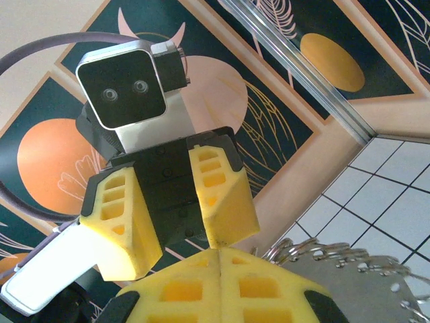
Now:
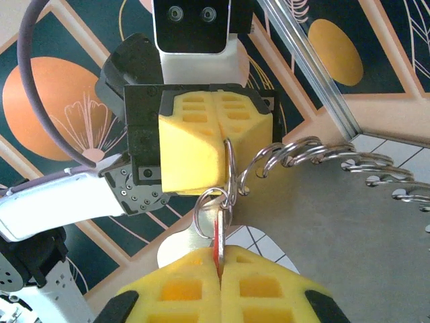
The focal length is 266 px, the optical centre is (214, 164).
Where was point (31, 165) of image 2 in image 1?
[52, 223]
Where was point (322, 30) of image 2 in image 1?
[314, 43]
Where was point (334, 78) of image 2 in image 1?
[336, 86]
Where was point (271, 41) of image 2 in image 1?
[264, 61]
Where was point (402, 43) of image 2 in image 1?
[398, 47]
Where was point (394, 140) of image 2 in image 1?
[413, 140]
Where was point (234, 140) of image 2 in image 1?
moved
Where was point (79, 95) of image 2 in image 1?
[87, 148]
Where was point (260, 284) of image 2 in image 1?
on the gripper
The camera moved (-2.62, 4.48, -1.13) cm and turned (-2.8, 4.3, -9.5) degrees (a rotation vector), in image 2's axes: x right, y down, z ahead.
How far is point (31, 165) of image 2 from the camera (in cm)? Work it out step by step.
In image 1: (52, 223)
Lens distortion: small
Corrected for the turn = (52, 223) rotated by (2.8, -4.3, 9.5) degrees = (18, 182)
Shift in y = 182 - 165 = 17 px
Pixels from centre = 182 - 164 = 18 px
Depth = (focal length * move down - pixels from centre * move ahead) / shift = (266 * 4.48 - 18 * (-1.13)) / 17 = (1191.68 - (-20.34)) / 17 = 1212.02 / 17 = 71.3 cm
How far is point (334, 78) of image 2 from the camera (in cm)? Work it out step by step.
In image 1: (336, 86)
Lens distortion: small
Corrected for the turn = (336, 86) rotated by (2.8, -4.3, 9.5) degrees = (326, 94)
Shift in y = 94 - 78 = 16 px
Pixels from centre = 94 - 164 = -70 px
Depth = (focal length * move down - pixels from centre * move ahead) / shift = (266 * 4.48 - (-70) * (-1.13)) / 16 = (1191.68 - 79.1) / 16 = 1112.58 / 16 = 69.5 cm
